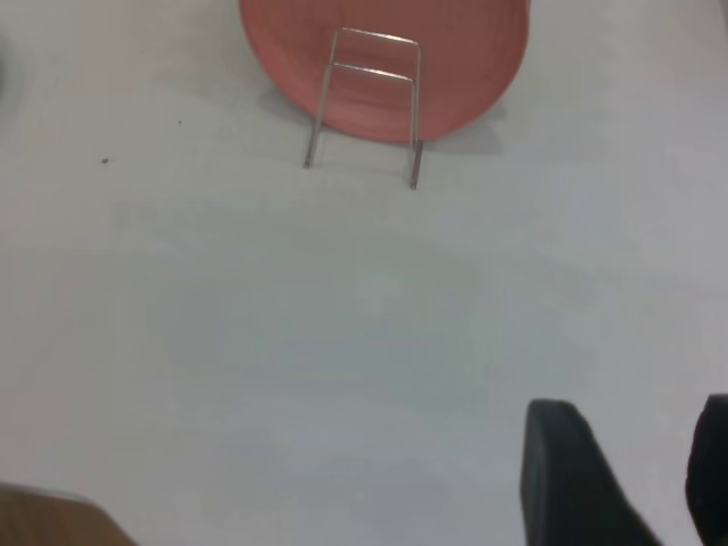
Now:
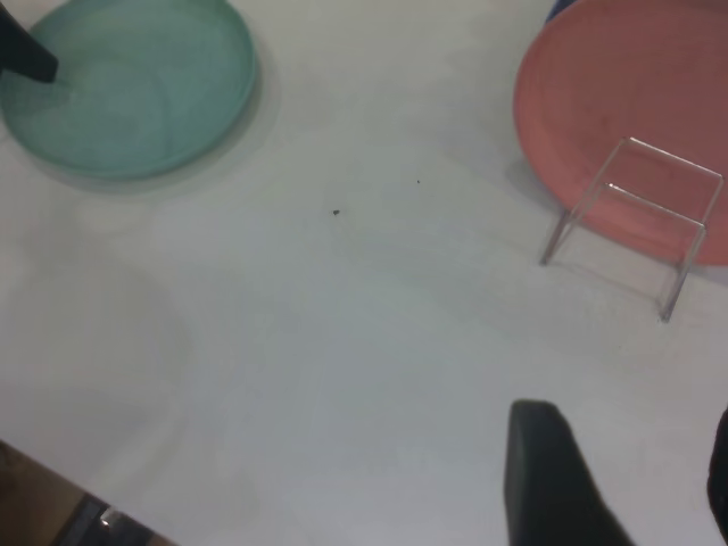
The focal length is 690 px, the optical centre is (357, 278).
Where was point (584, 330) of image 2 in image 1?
[351, 210]
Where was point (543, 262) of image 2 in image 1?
[306, 165]
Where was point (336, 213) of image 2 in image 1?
[104, 161]
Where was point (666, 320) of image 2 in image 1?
[414, 187]
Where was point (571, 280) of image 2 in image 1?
[332, 174]
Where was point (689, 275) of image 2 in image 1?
[424, 152]
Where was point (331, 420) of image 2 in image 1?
[144, 335]
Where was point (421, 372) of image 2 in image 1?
[220, 275]
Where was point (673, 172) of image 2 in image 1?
[388, 65]
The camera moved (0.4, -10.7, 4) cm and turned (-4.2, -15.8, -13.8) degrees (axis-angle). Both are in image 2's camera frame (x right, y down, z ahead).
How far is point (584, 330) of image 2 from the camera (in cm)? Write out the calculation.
In image 1: (351, 210)
Lens distortion: small
Without the rotation = (351, 210) rotated by (4.2, 15.8, 13.8) degrees = (569, 179)
Parallax in y = 179 - 330 = -151 px
Pixels from centre = 179 - 278 = -99 px
Depth = (focal length · move down - pixels from centre · move ahead) / parallax = (690 · (-10.7) - (-99) · 4) / (-151) = (-7383 - (-396)) / (-151) = -6987 / (-151) = 46.3 cm
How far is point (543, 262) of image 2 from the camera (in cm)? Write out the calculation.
In image 1: (306, 165)
Lens distortion: small
Without the rotation = (306, 165) rotated by (4.2, 15.8, 13.8) degrees = (533, 123)
Parallax in y = 123 - 262 = -139 px
Pixels from centre = 123 - 278 = -155 px
Depth = (focal length · move down - pixels from centre · move ahead) / parallax = (690 · (-10.7) - (-155) · 4) / (-139) = (-7383 - (-620)) / (-139) = -6763 / (-139) = 48.7 cm
